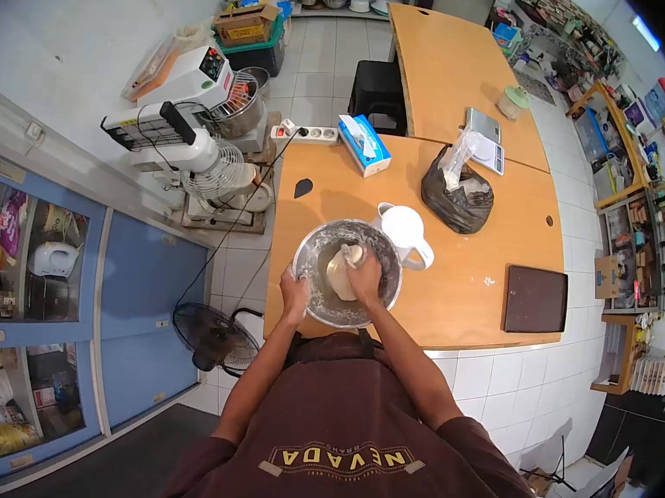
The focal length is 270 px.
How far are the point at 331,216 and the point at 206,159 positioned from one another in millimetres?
610

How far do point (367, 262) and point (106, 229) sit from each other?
820mm

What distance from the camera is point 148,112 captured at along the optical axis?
27.31 inches

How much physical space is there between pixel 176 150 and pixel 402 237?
931mm

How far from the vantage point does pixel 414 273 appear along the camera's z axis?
2.583 ft

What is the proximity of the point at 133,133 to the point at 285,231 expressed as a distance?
768 mm

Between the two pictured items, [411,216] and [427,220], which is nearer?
[411,216]

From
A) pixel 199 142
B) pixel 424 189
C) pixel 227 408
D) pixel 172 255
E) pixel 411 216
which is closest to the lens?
pixel 227 408

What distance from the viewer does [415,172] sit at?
85.6 centimetres

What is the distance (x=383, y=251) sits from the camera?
630 millimetres

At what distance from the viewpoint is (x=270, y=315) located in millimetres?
767

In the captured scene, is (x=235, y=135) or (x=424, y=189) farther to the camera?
(x=235, y=135)

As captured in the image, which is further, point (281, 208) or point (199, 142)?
point (199, 142)

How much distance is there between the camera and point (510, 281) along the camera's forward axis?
31.00 inches

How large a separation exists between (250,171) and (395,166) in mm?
718

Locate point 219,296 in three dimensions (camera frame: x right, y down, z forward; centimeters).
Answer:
(-67.9, 28.7, 148.4)

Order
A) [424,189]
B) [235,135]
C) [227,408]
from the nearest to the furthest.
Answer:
[227,408] < [424,189] < [235,135]

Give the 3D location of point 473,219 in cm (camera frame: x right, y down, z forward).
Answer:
(45.4, -9.7, 76.2)

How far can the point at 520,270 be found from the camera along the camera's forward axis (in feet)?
2.57

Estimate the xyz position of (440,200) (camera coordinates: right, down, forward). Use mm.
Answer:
(336, -150, 765)

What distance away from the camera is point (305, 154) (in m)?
0.86

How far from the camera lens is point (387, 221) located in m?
0.62

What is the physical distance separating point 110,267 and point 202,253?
2.467 ft
